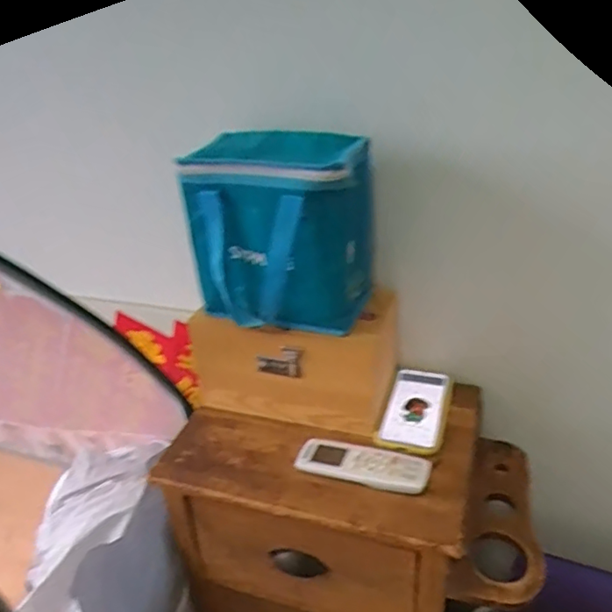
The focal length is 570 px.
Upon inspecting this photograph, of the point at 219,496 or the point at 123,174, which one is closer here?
the point at 123,174

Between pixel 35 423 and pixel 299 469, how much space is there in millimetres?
801

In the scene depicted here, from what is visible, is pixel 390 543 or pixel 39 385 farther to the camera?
pixel 39 385

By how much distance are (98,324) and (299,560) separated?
51.2 centimetres

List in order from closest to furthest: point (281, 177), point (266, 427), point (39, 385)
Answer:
point (281, 177), point (266, 427), point (39, 385)

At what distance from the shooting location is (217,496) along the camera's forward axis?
28.06 inches

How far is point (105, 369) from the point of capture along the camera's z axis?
1.113 metres

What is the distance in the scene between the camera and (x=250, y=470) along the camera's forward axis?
28.46 inches

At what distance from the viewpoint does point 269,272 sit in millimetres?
670

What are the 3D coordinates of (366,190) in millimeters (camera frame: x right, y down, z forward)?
(77, -146, 716)

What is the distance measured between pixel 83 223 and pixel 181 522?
43.3 centimetres

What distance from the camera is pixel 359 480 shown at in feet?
2.259

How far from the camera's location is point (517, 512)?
2.516 ft

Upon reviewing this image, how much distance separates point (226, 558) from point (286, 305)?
0.378 metres

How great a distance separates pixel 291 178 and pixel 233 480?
0.383 meters

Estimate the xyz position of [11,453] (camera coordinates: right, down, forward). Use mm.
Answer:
(-695, 349, 1340)

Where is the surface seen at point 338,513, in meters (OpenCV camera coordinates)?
(0.039, 0.244, 0.667)

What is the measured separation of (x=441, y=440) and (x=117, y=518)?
0.542 meters

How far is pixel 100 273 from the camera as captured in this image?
32.49 inches

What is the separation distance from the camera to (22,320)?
1.068 metres

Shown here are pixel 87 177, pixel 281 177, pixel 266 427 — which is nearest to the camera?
pixel 87 177

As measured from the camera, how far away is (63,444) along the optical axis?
1227 mm
